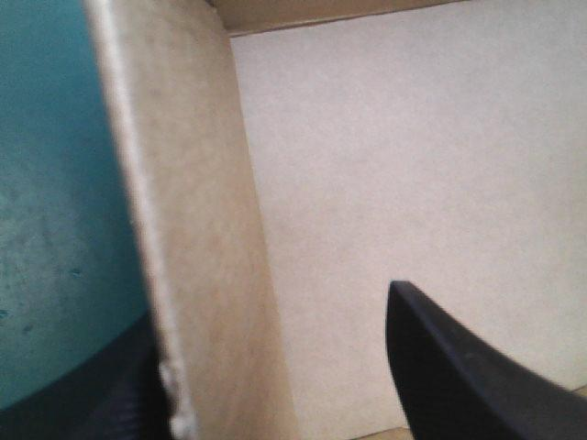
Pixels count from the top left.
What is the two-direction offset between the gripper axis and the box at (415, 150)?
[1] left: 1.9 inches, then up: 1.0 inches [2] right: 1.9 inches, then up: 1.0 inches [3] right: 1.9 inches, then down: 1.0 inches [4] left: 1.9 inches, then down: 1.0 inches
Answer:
[2] right: 1.9 inches, then up: 1.0 inches
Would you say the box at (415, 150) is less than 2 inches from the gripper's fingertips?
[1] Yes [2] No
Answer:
[2] No
